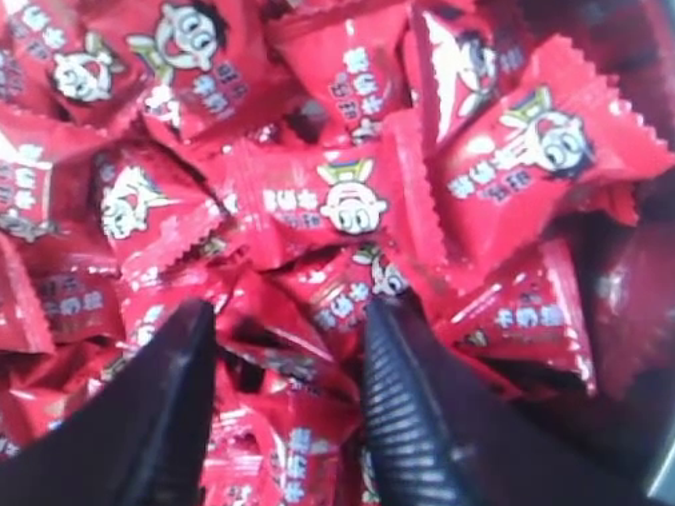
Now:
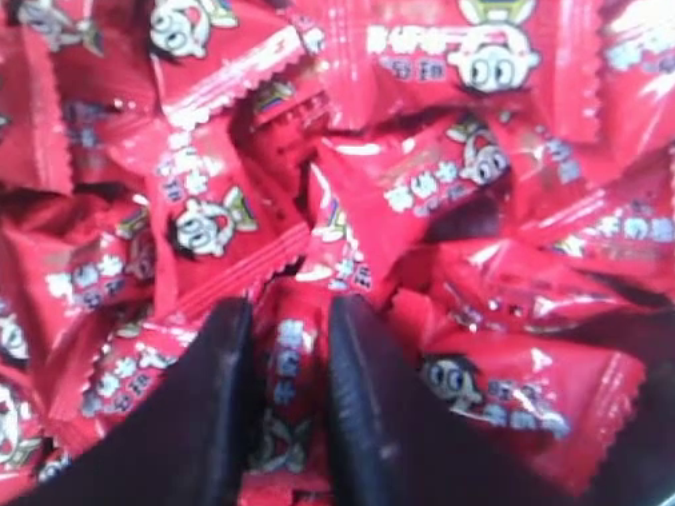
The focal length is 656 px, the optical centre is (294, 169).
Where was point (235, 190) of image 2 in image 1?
hidden
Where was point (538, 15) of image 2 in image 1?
[376, 172]
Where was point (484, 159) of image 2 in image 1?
[392, 274]
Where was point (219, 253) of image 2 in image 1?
hidden
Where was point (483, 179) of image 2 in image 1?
[395, 290]
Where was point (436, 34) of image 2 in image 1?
[308, 194]
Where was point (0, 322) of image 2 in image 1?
hidden
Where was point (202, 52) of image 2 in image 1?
[143, 226]
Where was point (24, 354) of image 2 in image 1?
hidden
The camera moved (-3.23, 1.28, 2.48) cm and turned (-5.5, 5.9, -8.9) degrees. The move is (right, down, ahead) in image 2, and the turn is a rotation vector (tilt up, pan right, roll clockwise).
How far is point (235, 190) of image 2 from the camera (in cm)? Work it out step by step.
Same point in image 1: hidden, so can't triangulate
Depth by eye ≈ 12.1 cm
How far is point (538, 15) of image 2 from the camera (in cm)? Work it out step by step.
Same point in image 1: (376, 172)
Lens distortion: small
With the camera's turn undone = (376, 172) rotated by (5.5, -5.9, 8.9) degrees = (312, 117)
Parallax in x = 312 - 538 = -226 px
Pixels from centre = 312 - 294 = 18 px
Depth = (focal length * move right - pixels from centre * move ahead) / parallax = (656 * (-3.23) - 18 * 2.48) / (-226) = (-2118.88 - 44.64) / (-226) = -2163.52 / (-226) = 9.6 cm
